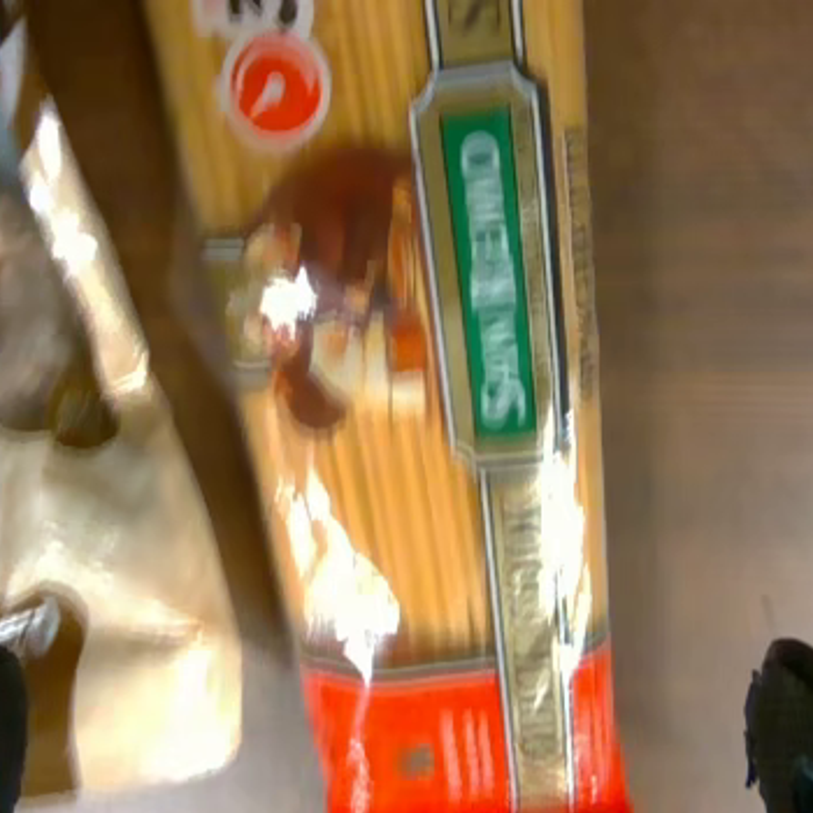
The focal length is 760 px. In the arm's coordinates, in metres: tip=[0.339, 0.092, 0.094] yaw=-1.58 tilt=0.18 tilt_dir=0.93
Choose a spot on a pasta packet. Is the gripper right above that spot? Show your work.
Pasta packet: at (435, 349)
Spot straight below the gripper: (461, 461)
Gap right in the image ≈ -0.005 m
Gap up in the image ≈ 0.025 m
Image right, in the arm's axes = (cos(yaw), sin(yaw)) = (cos(-1.58), sin(-1.58)) = (-0.009, -1.000)
Image up, in the arm's axes = (-sin(yaw), cos(yaw)) = (1.000, -0.009)
Move = gap right × image right + gap up × image up = -0.005 × (-0.009, -1.000) + 0.025 × (1.000, -0.009) = (0.025, 0.005) m
Target = tip + move = (0.339, 0.092) + (0.025, 0.005) = (0.364, 0.097) m
Distance to move = √(0.025² + 0.005²) = 0.025 m
Lined up (within 0.02 m)? 0.025 ≥ 0.02, so no
